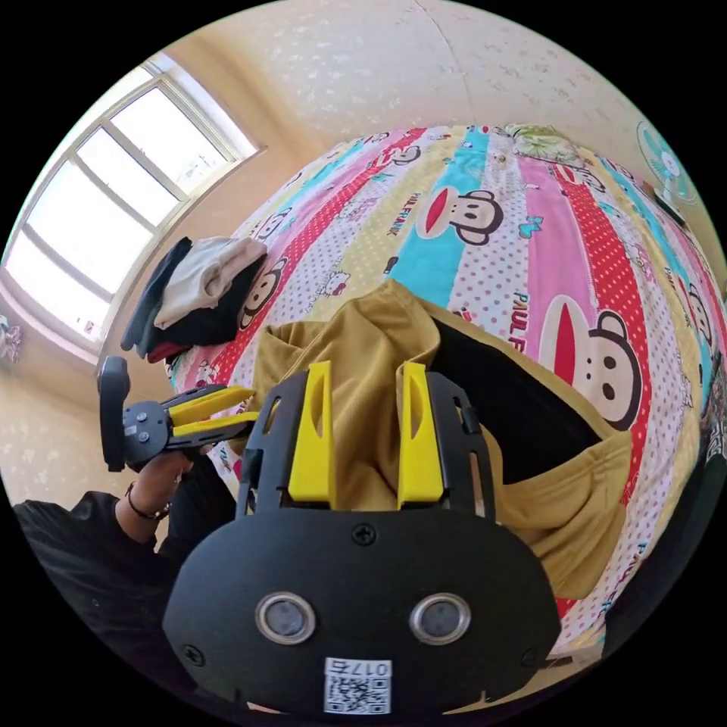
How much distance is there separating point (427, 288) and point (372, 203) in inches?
13.02

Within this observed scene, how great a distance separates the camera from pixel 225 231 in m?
1.05

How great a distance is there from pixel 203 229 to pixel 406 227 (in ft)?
4.62

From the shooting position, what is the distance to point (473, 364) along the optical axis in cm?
20.8

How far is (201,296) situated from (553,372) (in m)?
0.60

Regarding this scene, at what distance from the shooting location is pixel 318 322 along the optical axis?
0.32 m

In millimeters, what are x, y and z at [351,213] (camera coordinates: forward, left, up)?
(442, 30, 392)

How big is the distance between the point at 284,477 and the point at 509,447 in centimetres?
20.6

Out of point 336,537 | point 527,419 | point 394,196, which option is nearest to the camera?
point 336,537

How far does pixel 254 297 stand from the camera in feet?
1.49

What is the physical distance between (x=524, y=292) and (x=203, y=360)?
2.185 feet

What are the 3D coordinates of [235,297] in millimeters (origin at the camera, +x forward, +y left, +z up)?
(447, 314, 180)

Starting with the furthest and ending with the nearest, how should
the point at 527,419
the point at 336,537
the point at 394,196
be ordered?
1. the point at 394,196
2. the point at 527,419
3. the point at 336,537

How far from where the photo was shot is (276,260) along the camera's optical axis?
486mm

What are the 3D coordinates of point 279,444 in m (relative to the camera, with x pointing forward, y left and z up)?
(0.070, 0.030, -0.026)

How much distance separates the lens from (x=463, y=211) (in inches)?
12.62

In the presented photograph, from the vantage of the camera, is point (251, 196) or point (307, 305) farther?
point (251, 196)

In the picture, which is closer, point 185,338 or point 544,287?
point 544,287

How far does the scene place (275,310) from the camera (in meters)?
0.40

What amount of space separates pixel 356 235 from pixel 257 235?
19.66 inches

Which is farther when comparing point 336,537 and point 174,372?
point 174,372

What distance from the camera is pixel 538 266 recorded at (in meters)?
0.23

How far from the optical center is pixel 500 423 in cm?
18.1
